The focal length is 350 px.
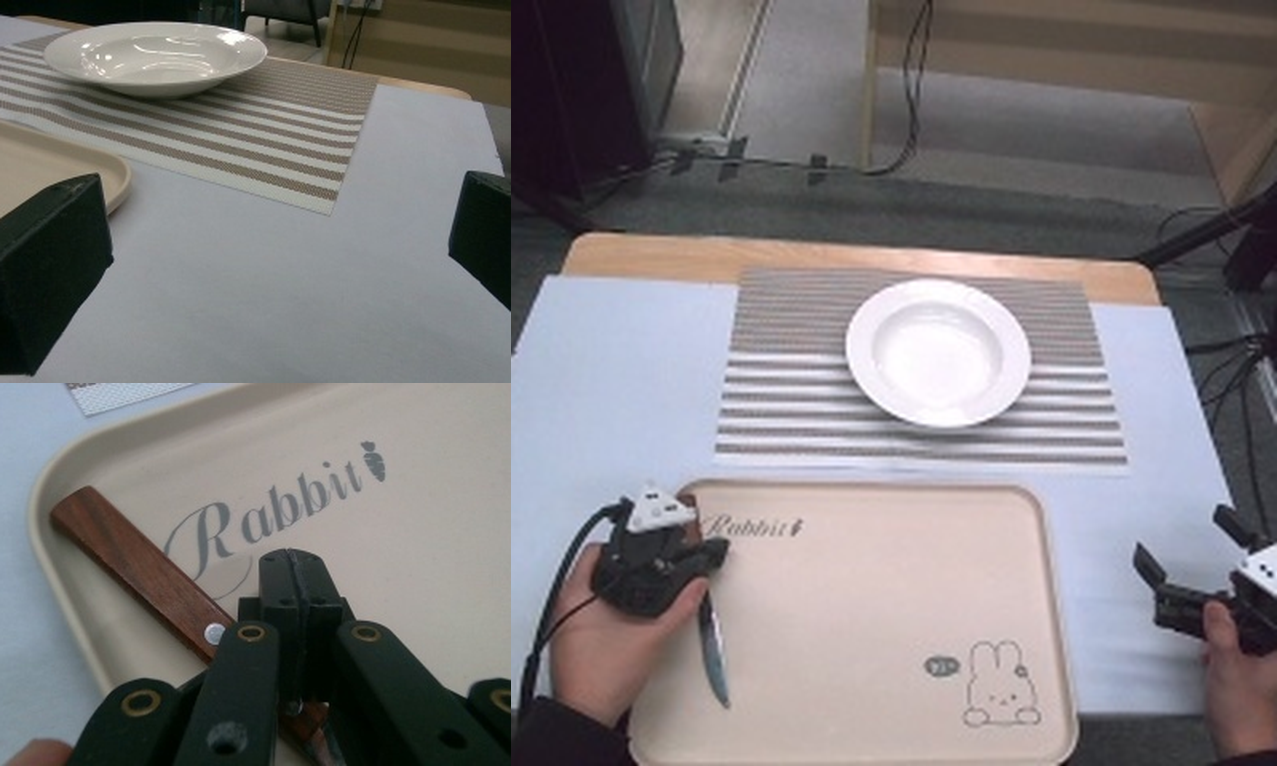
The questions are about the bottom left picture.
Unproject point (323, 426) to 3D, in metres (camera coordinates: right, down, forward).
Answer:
(0.028, -0.062, 0.145)

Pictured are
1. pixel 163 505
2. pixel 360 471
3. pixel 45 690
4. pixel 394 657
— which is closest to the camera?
pixel 394 657

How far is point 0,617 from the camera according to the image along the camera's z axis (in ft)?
0.330

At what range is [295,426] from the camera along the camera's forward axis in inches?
5.62

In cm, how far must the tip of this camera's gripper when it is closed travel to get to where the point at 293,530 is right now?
2.2

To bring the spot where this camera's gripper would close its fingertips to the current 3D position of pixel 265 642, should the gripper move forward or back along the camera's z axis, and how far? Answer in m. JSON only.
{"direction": "back", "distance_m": 0.041}

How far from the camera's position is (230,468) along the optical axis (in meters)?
0.129

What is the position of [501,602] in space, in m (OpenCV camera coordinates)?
(0.090, 0.010, 0.128)

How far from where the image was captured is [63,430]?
12.9 cm

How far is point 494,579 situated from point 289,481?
8.6 cm

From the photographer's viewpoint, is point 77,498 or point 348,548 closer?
point 77,498

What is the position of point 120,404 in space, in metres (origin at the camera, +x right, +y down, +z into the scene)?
(-0.054, -0.068, 0.138)

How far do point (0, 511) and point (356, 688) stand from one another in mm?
122

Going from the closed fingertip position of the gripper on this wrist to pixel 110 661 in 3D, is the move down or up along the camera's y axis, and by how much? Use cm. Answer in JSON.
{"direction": "down", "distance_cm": 2.2}

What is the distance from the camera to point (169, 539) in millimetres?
115

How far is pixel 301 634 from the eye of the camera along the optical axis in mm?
79

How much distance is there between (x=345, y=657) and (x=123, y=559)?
0.220ft

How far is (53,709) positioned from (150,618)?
0.035 metres

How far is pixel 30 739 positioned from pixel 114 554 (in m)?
0.053

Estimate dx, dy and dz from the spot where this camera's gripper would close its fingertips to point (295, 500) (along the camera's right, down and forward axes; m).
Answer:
(0.006, -0.030, 0.017)

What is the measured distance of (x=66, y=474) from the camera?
10.9 centimetres

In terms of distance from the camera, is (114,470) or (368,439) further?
(368,439)

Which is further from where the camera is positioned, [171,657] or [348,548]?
[348,548]

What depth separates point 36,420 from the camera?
129 millimetres

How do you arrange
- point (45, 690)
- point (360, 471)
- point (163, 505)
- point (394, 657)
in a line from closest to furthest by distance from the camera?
1. point (394, 657)
2. point (45, 690)
3. point (163, 505)
4. point (360, 471)

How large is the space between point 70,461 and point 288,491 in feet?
0.243

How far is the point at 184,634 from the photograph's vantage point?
9.9cm
